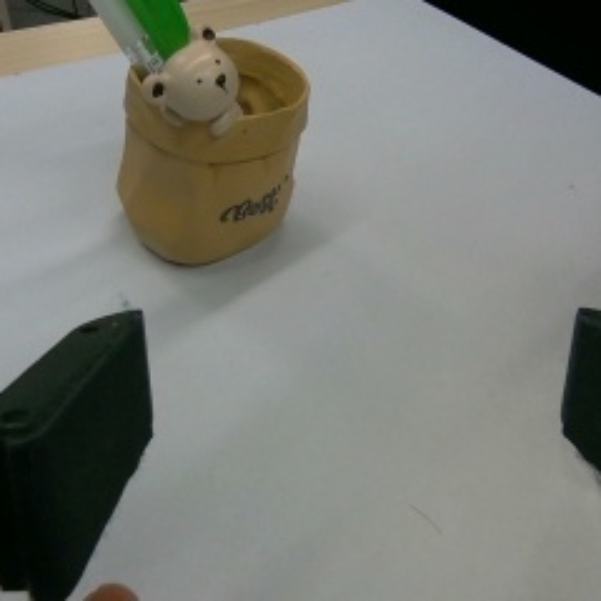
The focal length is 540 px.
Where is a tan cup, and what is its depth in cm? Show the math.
Location: (204, 184)
Edge pixels: (126, 144), (293, 159)
Apparent size = √((293 − 126)² + (159 − 144)²) = 168 px
Real size ≈ 7.2 cm
Distance = focal length × real size ÷ apparent size = 540 × 7.2 ÷ 168 = 23.1 cm
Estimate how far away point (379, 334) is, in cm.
25.2
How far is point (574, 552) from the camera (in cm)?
20.0
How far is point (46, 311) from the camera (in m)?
0.227
